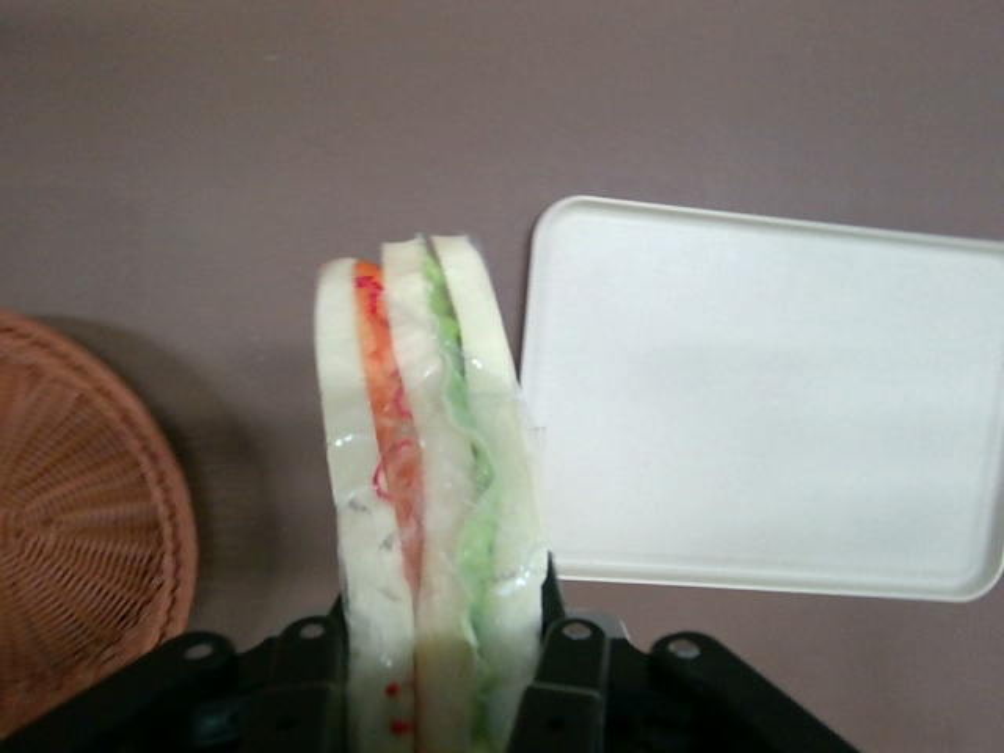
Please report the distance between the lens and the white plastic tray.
It's roughly 43.4 cm from the lens.
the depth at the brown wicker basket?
The camera is 39.8 cm from the brown wicker basket.
